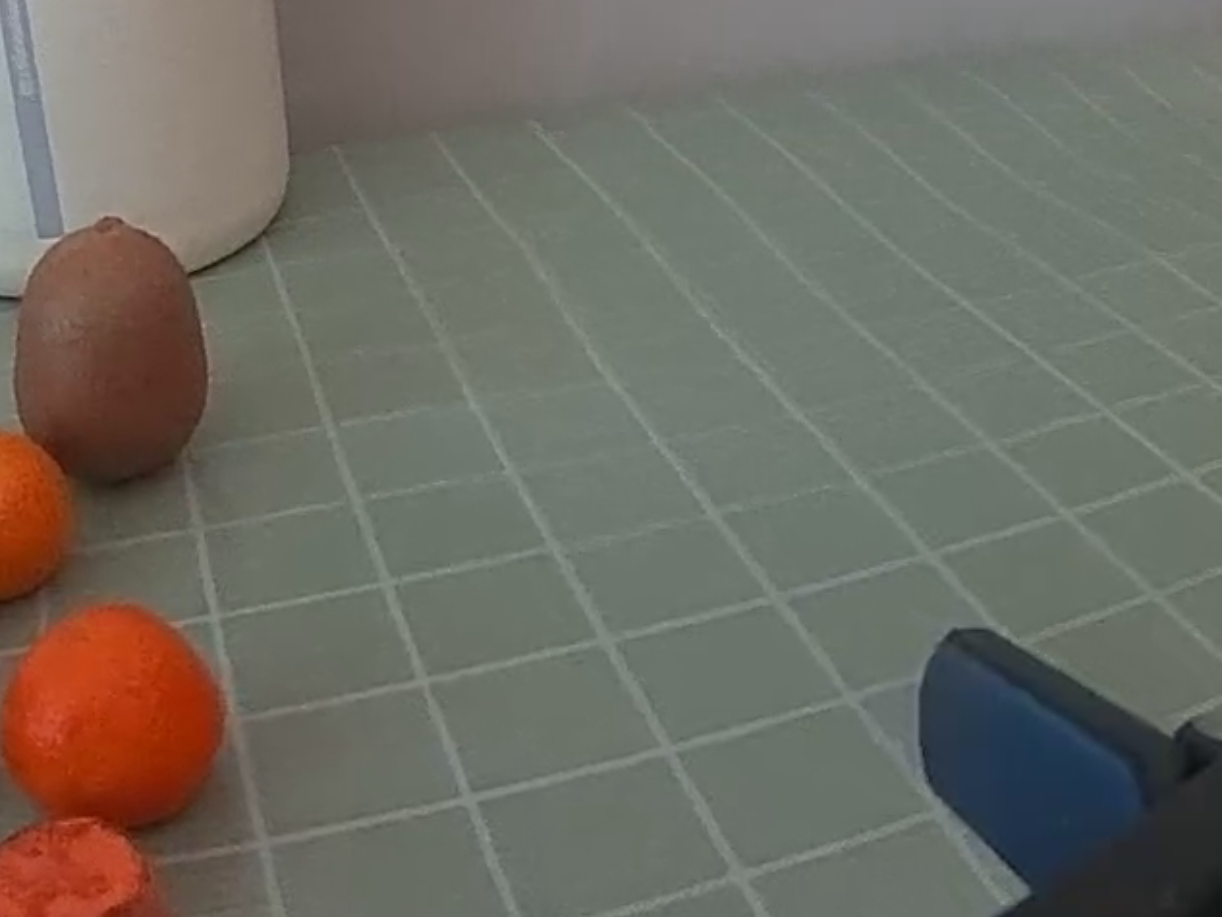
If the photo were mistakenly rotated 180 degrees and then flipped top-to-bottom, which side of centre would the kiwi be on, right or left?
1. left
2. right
2
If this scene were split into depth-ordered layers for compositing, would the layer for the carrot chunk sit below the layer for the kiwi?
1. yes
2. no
2
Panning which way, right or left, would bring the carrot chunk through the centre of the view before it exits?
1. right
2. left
2
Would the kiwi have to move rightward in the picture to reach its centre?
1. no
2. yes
2
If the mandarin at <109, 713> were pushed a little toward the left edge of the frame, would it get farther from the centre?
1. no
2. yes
2
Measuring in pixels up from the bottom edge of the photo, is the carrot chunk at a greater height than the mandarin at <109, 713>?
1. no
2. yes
1
